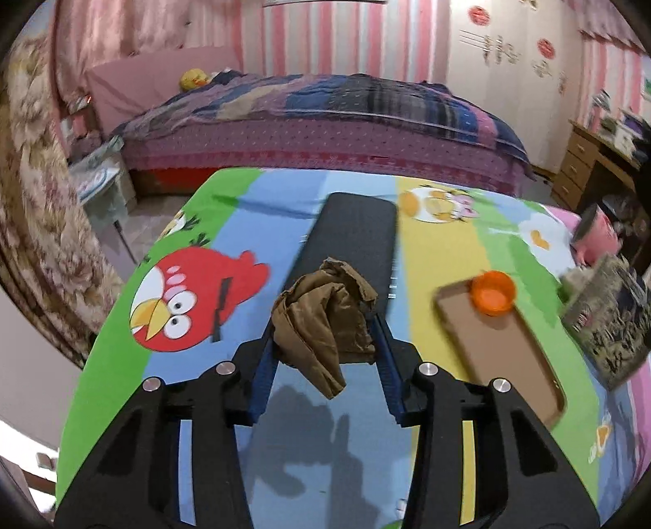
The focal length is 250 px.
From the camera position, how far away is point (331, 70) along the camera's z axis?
216.5 centimetres

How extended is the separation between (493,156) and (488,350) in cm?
95.2

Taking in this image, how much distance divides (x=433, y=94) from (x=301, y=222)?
3.843ft

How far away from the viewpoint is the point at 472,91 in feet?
5.115

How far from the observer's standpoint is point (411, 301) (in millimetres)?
193

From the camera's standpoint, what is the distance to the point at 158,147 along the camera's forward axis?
988 millimetres

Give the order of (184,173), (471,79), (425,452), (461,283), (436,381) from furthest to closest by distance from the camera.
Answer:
1. (471,79)
2. (184,173)
3. (461,283)
4. (436,381)
5. (425,452)

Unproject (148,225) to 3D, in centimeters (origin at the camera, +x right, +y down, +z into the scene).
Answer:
(-94.0, -19.9, 110.9)

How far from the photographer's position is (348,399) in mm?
141

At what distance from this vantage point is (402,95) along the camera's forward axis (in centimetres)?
81.8

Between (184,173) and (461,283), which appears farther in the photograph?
(184,173)

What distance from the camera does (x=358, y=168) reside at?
954mm

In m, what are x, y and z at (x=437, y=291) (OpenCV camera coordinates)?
(0.091, 0.023, 0.193)

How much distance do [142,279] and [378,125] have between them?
35.25 inches

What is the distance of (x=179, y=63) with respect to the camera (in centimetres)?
135.1

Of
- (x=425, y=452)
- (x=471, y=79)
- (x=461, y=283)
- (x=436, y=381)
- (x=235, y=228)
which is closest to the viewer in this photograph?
(x=425, y=452)

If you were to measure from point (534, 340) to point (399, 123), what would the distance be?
87.4 cm

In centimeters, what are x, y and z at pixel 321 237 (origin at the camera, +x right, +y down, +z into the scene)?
(-0.3, -2.3, 22.2)

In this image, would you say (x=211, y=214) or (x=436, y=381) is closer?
(x=436, y=381)

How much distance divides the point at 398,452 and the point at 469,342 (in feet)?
0.310

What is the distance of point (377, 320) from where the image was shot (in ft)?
0.344

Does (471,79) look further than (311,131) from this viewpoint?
Yes

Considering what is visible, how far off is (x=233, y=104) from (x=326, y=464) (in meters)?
1.203
